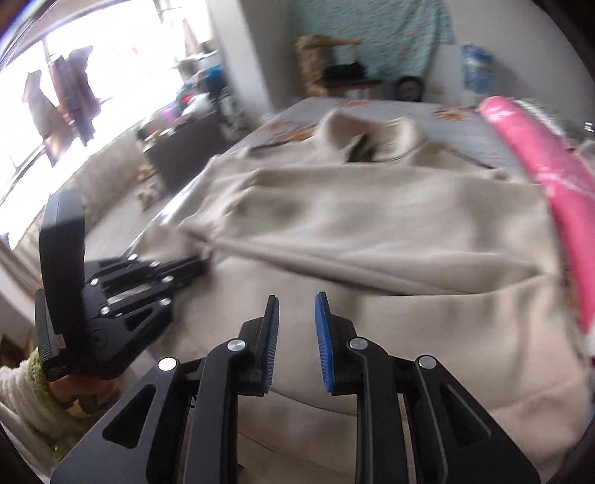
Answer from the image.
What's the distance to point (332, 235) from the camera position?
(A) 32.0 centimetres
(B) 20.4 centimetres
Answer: (B)
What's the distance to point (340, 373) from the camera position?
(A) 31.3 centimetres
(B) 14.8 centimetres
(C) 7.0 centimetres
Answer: (C)
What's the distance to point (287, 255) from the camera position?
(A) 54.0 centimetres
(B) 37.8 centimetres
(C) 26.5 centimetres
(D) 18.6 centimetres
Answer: (D)
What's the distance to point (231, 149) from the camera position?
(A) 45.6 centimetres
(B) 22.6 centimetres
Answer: (A)
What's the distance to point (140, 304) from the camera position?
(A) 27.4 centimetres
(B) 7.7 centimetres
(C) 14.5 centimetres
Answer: (C)
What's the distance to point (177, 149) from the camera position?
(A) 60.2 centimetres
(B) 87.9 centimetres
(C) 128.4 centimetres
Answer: (C)
